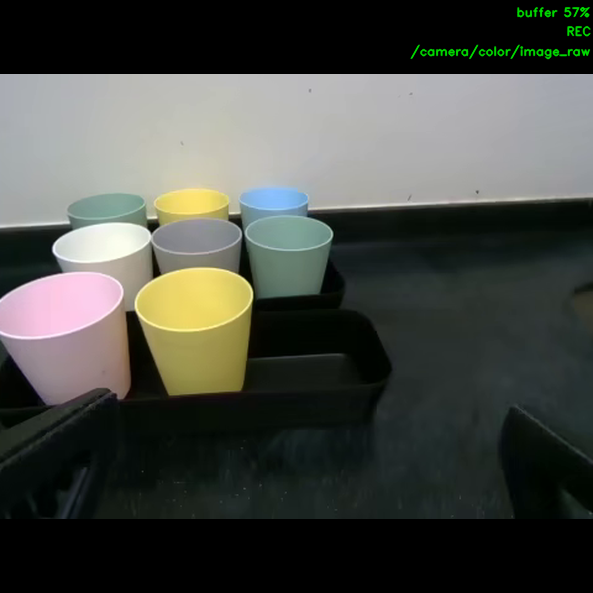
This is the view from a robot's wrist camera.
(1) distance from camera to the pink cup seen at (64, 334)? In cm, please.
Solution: 22.5 cm
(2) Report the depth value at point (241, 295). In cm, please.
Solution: 27.1 cm
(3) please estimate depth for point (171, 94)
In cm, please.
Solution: 40.1 cm
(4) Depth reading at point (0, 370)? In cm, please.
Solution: 26.3 cm
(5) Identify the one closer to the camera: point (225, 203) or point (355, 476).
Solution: point (355, 476)
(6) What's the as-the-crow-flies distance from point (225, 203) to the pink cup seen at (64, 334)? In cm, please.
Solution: 25.2 cm
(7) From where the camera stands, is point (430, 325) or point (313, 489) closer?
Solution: point (313, 489)
